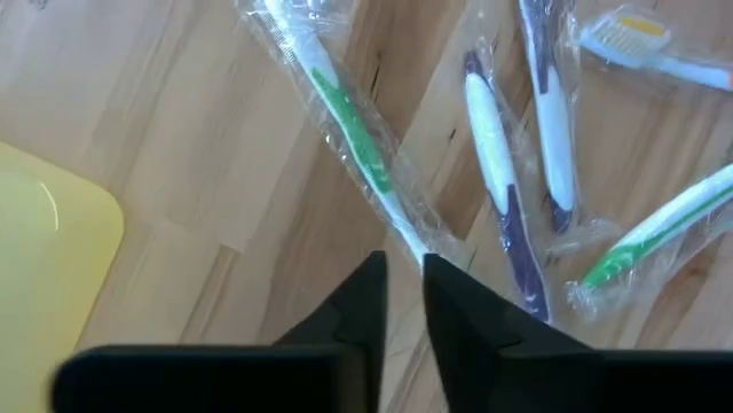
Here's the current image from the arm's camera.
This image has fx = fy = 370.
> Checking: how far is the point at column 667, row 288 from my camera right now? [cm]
15.7 cm.
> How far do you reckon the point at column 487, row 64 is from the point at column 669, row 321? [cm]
13.5 cm.
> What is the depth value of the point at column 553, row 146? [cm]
15.3 cm.
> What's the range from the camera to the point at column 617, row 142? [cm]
15.8 cm.
